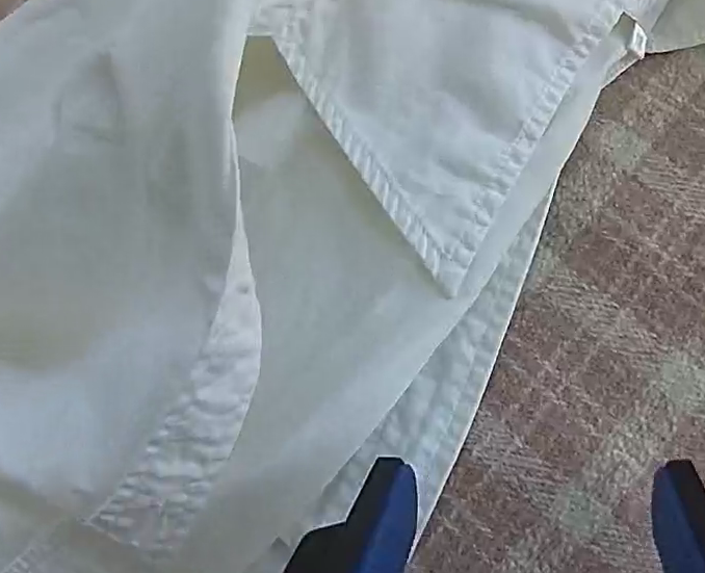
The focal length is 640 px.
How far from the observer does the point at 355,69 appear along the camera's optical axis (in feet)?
0.52

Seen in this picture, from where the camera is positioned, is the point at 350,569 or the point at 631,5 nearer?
the point at 350,569

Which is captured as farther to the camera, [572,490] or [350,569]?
[572,490]

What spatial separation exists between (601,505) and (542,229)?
7.8 cm

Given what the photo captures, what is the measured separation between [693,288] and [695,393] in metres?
0.03

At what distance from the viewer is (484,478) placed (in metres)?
0.16

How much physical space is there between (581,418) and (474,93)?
89 millimetres

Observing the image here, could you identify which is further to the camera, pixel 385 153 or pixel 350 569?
pixel 385 153

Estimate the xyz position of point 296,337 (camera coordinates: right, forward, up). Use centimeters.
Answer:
(-1.4, 15.9, -1.2)

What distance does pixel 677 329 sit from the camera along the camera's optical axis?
0.510ft

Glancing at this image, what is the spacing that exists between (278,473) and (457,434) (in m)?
0.05

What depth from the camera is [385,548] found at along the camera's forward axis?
102mm

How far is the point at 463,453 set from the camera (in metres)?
0.17

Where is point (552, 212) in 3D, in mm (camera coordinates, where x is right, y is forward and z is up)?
(57, 176, 21)

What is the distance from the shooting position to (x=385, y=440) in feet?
0.55

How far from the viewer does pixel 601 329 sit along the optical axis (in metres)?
0.16

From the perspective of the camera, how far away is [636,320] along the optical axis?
160 mm

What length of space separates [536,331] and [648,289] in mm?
33

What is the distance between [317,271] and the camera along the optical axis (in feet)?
0.53

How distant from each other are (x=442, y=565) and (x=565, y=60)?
0.14 metres

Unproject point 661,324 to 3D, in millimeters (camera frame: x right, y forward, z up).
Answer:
(82, 157, -10)
